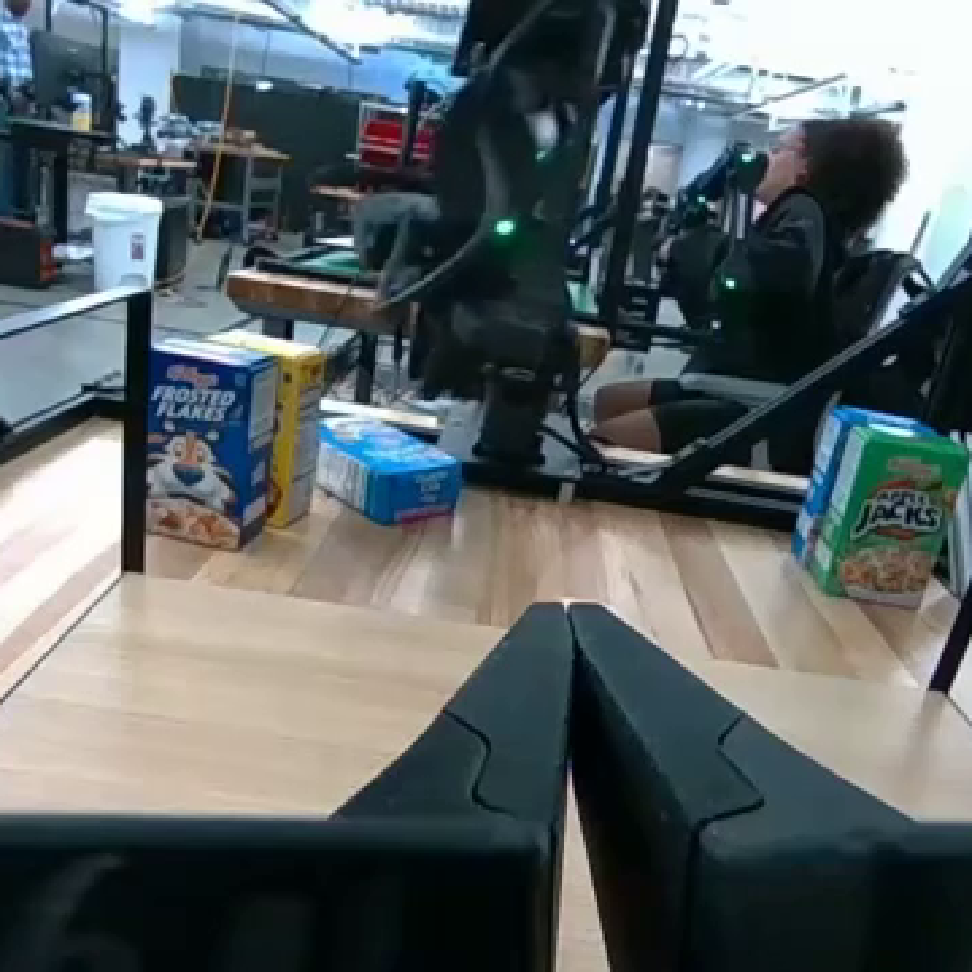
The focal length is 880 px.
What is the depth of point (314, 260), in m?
2.025
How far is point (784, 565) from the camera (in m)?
0.692
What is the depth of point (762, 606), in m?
0.612
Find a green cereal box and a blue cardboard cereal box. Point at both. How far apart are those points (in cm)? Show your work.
Green cereal box: at (905, 468), depth ≈ 61.8 cm
Blue cardboard cereal box: at (214, 382), depth ≈ 52.7 cm
Difference in the image plane ≈ 46.3 cm
Depth difference = 61.8 - 52.7 = 9.1 cm
Distance = √(difference in the image plane² + depth difference²) = √(46.3² + 9.1²) = 47.2 cm
